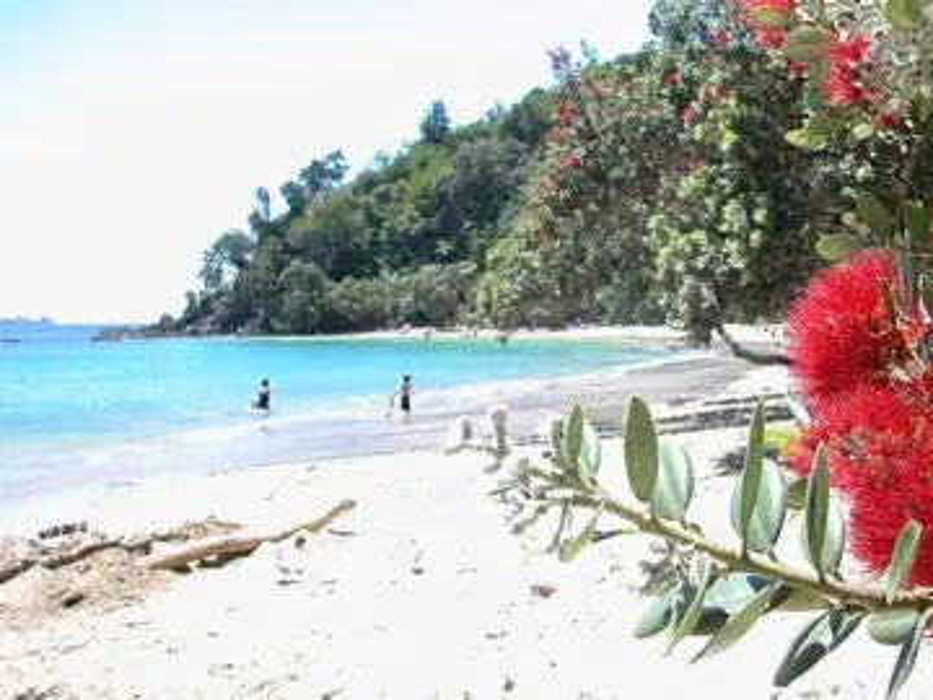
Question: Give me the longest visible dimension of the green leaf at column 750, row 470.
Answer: Tip to tip, the green leaf at column 750, row 470 measures about 7.0 cm.

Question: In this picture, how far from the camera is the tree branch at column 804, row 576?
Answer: From the lens, the tree branch at column 804, row 576 is about 93.9 cm away.

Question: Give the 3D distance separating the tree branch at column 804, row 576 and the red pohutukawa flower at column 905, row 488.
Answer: distance from the tree branch at column 804, row 576 to the red pohutukawa flower at column 905, row 488 is roughly 13.0 cm

